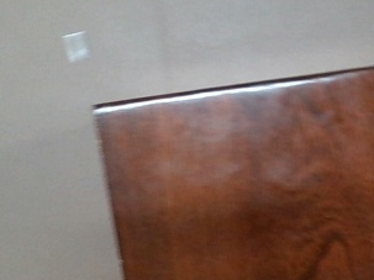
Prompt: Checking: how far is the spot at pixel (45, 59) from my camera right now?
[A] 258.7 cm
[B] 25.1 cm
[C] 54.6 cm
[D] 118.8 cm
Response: C

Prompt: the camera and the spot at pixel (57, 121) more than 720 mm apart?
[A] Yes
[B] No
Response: B

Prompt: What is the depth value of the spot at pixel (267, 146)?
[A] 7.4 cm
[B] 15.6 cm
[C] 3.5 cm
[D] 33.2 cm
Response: D

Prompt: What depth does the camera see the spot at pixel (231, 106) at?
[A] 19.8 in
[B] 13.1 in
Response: B

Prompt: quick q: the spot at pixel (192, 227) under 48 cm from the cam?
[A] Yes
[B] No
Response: A

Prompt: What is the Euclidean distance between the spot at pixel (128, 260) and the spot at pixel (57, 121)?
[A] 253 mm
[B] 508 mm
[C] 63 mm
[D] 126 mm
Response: A

